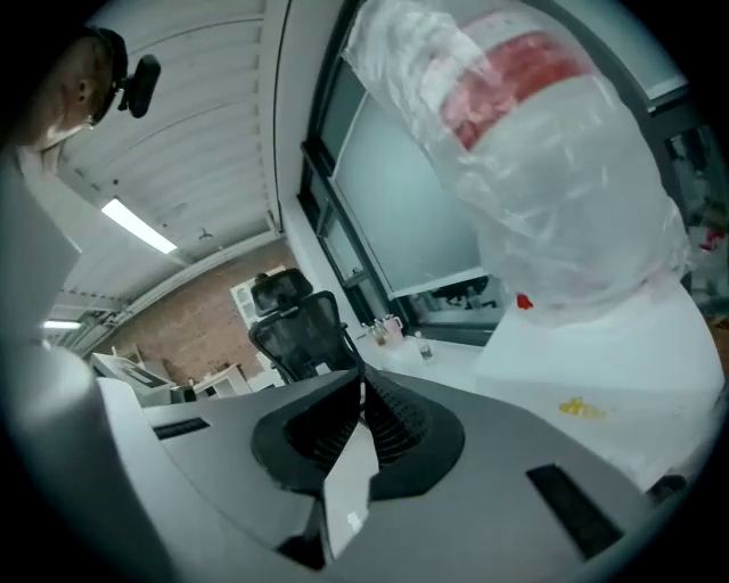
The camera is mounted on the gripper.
Of the spot at pixel [505, 226] and the spot at pixel [347, 261], the one nearer the lens is the spot at pixel [505, 226].
From the lens, the spot at pixel [246, 207] is about 2.25 meters away.
From the camera, the spot at pixel [379, 353] is more distant than the spot at pixel [437, 261] by 0.51 meters.
Of the spot at pixel [349, 230] and the spot at pixel [218, 296], the more distant from the viewpoint is the spot at pixel [218, 296].
The real-world distance between the spot at pixel [246, 207] and the spot at pixel [349, 230] is approximately 2.03 meters.
The spot at pixel [437, 261] and the spot at pixel [218, 296] are 3.53 meters apart.
